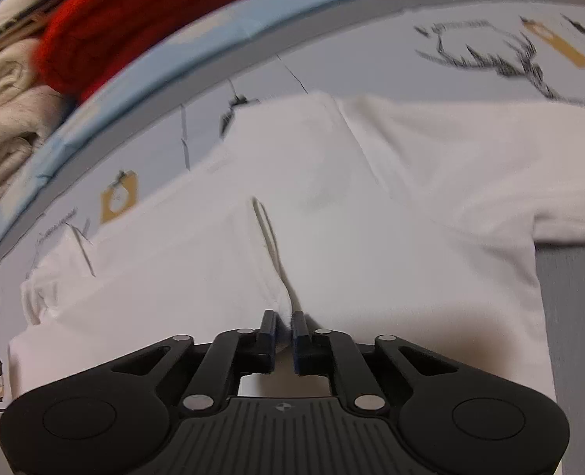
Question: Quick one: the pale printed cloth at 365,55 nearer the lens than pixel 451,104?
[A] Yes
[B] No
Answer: B

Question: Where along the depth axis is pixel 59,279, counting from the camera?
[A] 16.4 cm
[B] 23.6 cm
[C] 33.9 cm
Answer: B

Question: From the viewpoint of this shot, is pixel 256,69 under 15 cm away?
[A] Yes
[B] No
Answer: B

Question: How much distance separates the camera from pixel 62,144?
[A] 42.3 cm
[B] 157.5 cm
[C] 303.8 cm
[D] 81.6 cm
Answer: A

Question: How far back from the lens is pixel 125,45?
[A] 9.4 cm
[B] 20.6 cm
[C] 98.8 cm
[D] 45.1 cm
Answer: D

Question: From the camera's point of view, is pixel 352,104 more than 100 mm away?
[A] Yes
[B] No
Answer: A

